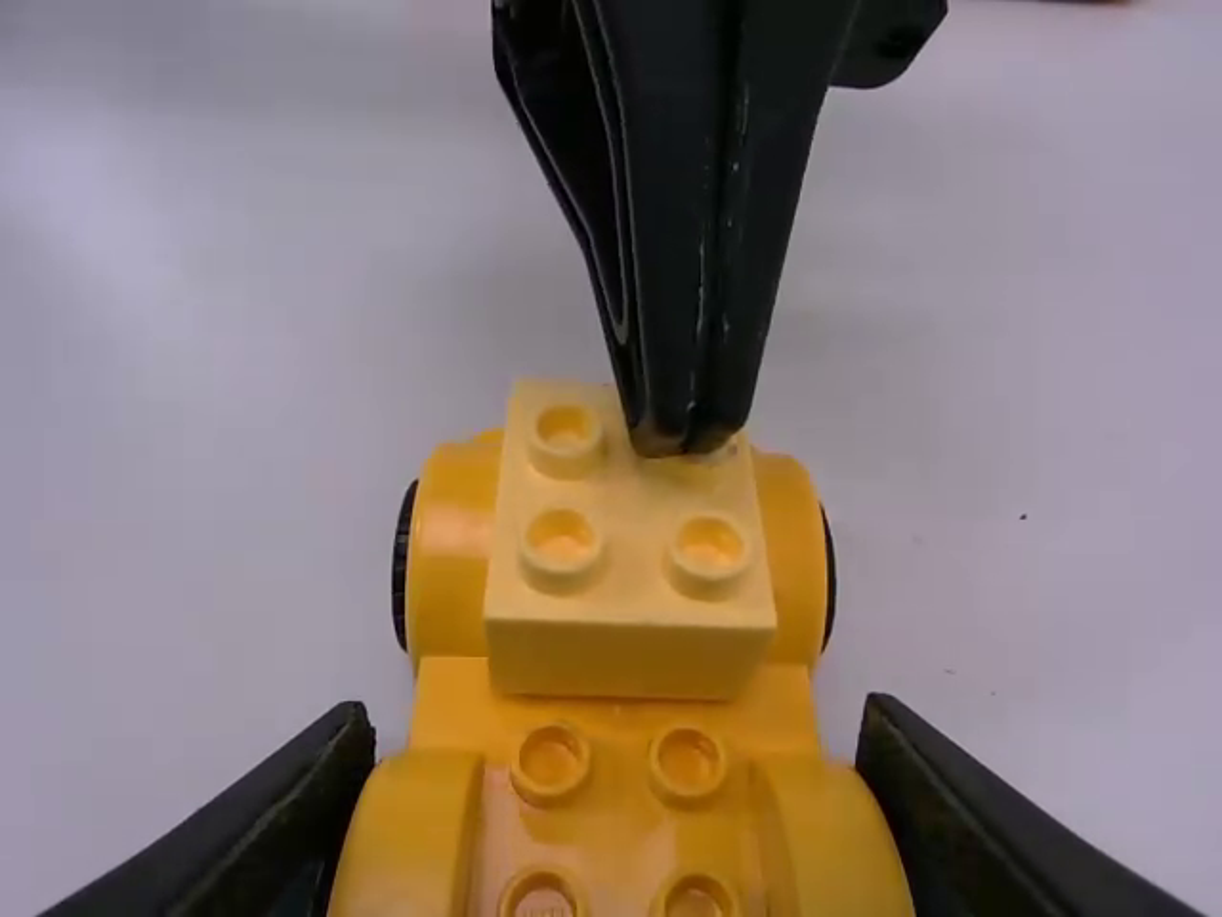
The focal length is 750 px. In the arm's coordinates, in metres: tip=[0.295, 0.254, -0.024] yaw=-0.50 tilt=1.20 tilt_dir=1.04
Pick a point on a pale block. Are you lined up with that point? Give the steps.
Pale block: at (629, 644)
Where the gripper would land if lowered vertically: (618, 742)
Offset right in the picture ≈ 0.000 m
Offset up in the picture ≈ 0.004 m
Picture right, in the arm's axes = (cos(yaw), sin(yaw)) = (cos(-0.50), sin(-0.50)) = (0.878, -0.479)
Picture up, in the arm's axes = (-sin(yaw), cos(yaw)) = (0.479, 0.878)
Move = offset right · picture right + offset up · picture up = 0.000 · (0.878, -0.479) + 0.004 · (0.479, 0.878) = (0.002, 0.004) m
Goal = tip + move = (0.295, 0.254) + (0.002, 0.004) = (0.297, 0.258) m
Length of the move = √(0.002² + 0.004²) = 0.004 m
Lined up (within 0.02 m)? 0.004 < 0.02, so yes
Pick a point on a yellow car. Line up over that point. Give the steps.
Yellow car: at (621, 824)
Where the gripper would land if lowered vertically: (618, 742)
Offset right in the picture ≈ 0.000 m
Offset up in the picture ≈ -0.012 m
Picture right, in the arm's axes = (cos(yaw), sin(yaw)) = (cos(-0.50), sin(-0.50)) = (0.878, -0.479)
Picture up, in the arm's axes = (-sin(yaw), cos(yaw)) = (0.479, 0.878)
Move = offset right · picture right + offset up · picture up = 0.000 · (0.878, -0.479) + (-0.012) · (0.479, 0.878) = (-0.006, -0.011) m
Goal = tip + move = (0.295, 0.254) + (-0.006, -0.011) = (0.289, 0.243) m
Length of the move = √((-0.006)² + (-0.011)²) = 0.013 m
Lined up already (within 0.02 m)? 0.013 < 0.02, so yes
